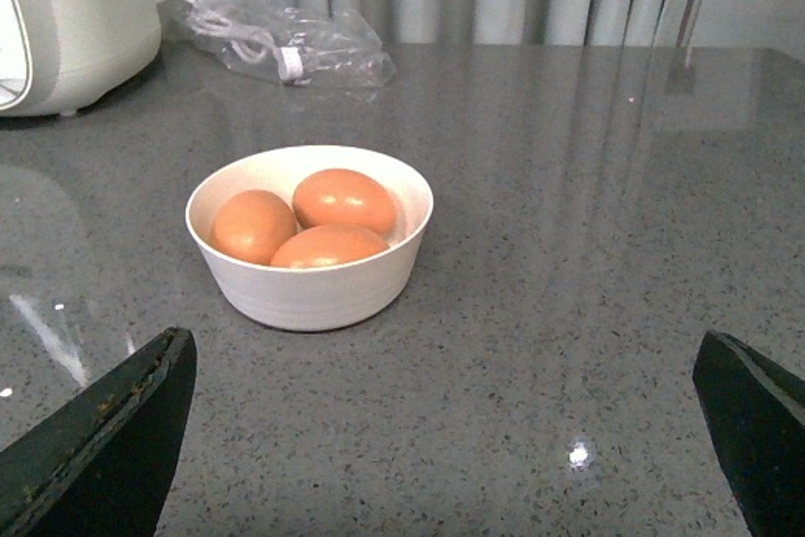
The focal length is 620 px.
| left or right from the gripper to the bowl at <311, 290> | left |
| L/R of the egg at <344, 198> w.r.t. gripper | left |
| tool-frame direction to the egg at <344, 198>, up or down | down |
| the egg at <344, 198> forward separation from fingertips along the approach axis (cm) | 20.3 |
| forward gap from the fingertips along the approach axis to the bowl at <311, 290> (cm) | 13.1 |
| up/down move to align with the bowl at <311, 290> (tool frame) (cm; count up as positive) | -8.9 |
